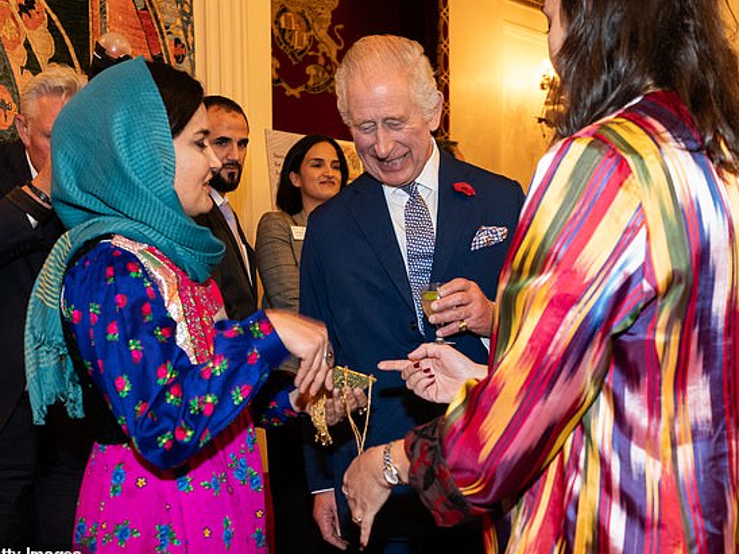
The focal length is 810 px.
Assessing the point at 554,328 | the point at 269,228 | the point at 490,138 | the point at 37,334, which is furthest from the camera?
the point at 490,138

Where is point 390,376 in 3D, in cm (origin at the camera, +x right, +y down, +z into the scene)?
(6, 28, 230)

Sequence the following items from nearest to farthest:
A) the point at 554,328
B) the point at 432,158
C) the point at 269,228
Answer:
the point at 554,328 < the point at 432,158 < the point at 269,228

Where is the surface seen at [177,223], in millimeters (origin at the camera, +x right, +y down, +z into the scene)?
(-416, -117, 1768)

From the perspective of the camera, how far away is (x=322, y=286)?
2450 mm

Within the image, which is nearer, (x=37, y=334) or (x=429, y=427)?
(x=429, y=427)

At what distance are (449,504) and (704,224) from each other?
570 mm

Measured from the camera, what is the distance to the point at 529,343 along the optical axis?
45.7 inches

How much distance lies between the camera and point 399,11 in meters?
7.04

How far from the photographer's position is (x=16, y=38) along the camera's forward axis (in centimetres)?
380

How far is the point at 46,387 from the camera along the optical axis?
1763 millimetres

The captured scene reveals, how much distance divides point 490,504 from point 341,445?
1117mm

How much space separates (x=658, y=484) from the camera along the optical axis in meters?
1.17

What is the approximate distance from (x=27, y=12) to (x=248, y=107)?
4.95ft

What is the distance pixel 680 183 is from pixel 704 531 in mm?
508

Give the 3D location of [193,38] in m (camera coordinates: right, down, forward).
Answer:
(-1.02, -1.38, 4.72)

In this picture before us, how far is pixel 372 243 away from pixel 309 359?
2.42ft

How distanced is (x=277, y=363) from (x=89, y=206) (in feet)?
1.74

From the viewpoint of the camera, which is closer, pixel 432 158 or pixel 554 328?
pixel 554 328

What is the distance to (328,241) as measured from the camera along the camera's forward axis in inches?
96.1

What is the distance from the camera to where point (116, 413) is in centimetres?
157

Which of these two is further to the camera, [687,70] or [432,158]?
[432,158]

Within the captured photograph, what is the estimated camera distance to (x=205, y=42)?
15.7 ft
